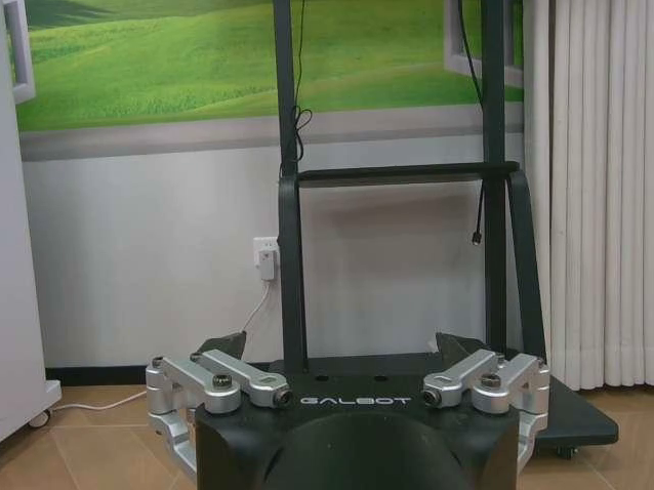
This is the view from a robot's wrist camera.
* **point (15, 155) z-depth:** 89.9 cm
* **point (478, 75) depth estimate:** 110.4 cm
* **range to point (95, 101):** 113.9 cm
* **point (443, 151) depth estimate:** 112.7 cm
